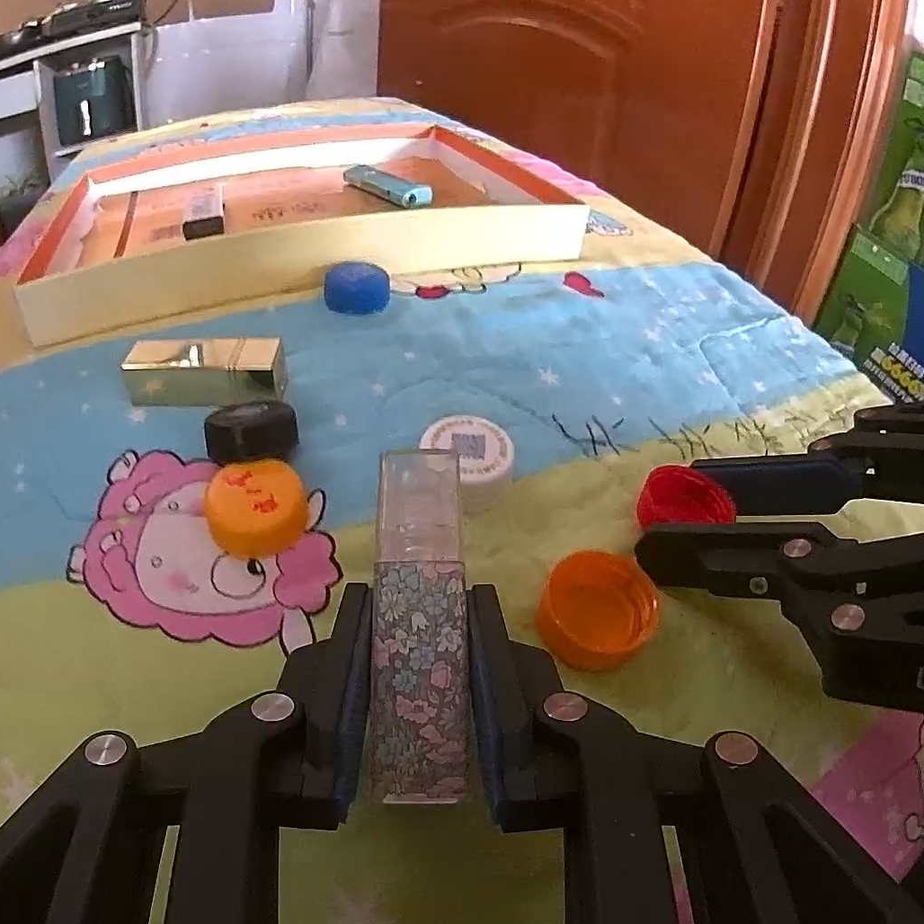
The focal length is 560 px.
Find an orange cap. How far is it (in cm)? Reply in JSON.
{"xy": [596, 617], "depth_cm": 13.2}
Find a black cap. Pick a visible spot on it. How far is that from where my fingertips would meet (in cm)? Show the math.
Where the fingertips would meet: pixel (423, 601), depth ≈ 13.1 cm
Black cap: pixel (246, 430), depth ≈ 15.9 cm
Forward = object depth - fingertip depth = 15.9 - 13.1 = 2.8 cm
Right of the fingertips ≈ -5.3 cm
Down from the fingertips ≈ -4.2 cm
Straight-line distance = √(forward² + right² + down²) = √(2.8² + (-5.3)² + (-4.2)²) = 7.3 cm
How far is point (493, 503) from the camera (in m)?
0.166
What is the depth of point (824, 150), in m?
0.460
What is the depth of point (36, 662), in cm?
11.3
